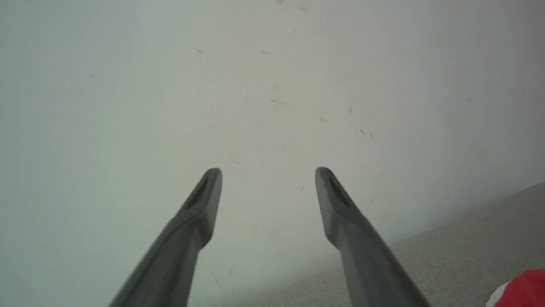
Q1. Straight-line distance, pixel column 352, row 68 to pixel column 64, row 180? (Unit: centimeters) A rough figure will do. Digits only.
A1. 53

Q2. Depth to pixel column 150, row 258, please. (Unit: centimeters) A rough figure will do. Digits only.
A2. 7

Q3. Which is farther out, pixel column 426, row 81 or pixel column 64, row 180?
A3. pixel column 426, row 81

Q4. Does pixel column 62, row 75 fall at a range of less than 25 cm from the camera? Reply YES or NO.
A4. NO.

